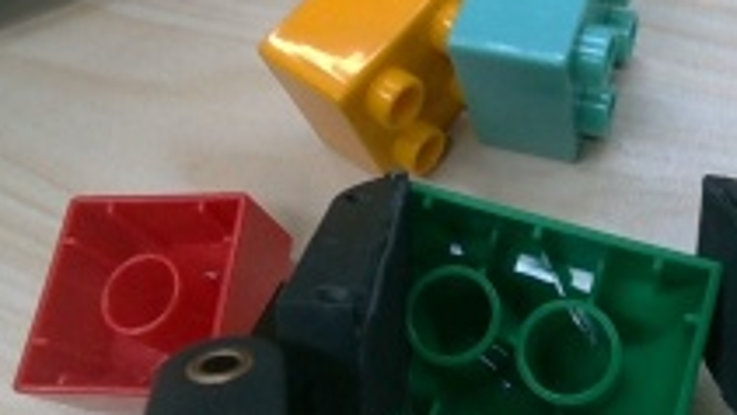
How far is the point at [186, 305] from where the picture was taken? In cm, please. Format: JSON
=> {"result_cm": 10.2}
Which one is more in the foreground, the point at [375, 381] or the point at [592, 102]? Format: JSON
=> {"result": "point at [375, 381]"}
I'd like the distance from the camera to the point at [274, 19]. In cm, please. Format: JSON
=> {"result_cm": 16.9}
